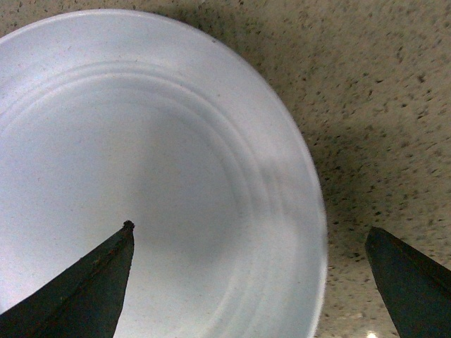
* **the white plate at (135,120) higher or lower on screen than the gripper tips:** higher
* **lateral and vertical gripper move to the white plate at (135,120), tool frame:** 0.055 m to the left, then 0.020 m up
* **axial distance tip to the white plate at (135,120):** 0.064 m
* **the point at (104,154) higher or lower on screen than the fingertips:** higher
